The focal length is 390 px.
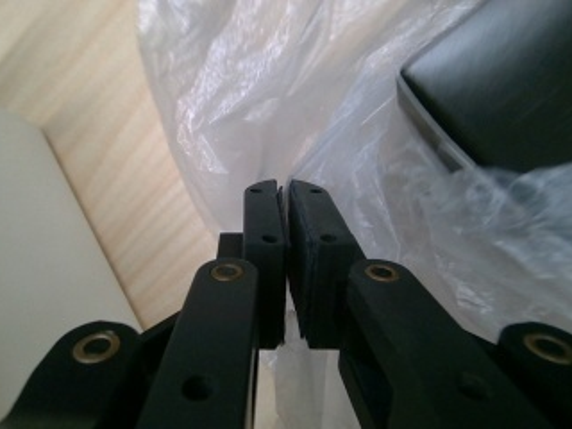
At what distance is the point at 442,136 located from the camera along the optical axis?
0.111 m

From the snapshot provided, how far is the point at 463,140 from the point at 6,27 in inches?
9.63

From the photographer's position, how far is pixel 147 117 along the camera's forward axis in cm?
16.7

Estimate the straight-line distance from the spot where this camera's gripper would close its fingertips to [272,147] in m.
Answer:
0.033

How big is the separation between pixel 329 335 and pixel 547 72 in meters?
0.098

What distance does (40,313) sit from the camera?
0.107 m

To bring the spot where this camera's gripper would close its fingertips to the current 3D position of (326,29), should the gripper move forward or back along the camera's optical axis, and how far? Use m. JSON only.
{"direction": "forward", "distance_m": 0.024}

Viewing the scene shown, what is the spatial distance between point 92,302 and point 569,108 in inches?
6.33

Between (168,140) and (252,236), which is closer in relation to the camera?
(252,236)

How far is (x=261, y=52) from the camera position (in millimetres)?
146

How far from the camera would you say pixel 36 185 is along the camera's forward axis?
14.9cm

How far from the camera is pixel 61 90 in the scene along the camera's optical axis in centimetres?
18.6

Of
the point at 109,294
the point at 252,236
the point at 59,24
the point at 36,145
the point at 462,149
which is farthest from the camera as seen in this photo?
the point at 59,24

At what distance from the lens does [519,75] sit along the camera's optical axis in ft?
0.383

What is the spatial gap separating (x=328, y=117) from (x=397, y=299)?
78mm

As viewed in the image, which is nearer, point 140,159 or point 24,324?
point 24,324

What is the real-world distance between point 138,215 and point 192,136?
42mm

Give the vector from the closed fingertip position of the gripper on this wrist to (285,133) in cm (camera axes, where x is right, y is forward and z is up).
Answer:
(-0.2, 2.1, 3.0)

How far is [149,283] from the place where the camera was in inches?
6.09

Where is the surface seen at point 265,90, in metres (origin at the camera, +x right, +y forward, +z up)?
(-0.008, 0.140, 0.045)

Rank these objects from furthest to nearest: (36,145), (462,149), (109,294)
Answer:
(36,145), (109,294), (462,149)

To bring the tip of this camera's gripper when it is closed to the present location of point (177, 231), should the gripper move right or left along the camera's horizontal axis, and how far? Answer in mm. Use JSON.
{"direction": "left", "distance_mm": 45}

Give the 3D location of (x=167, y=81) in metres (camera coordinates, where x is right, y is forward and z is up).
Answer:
(-0.051, 0.163, 0.057)

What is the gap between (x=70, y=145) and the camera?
7.04 inches

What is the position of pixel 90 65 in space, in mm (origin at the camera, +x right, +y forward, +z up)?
(-96, 182, 73)

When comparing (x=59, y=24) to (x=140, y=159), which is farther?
(x=59, y=24)

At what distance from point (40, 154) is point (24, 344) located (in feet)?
0.342
